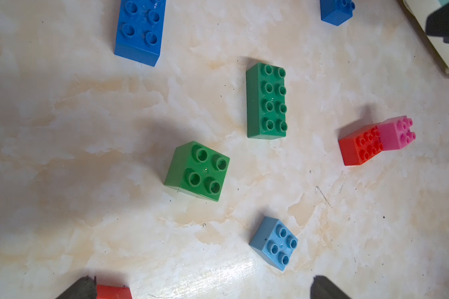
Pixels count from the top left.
direction to move the small green brick seen at 198,167 to reach the light blue brick seen at 274,242, left or right: right
Looking at the image, the small green brick seen at 198,167 is positioned relative to the light blue brick seen at 274,242 in this vertical direction: up.
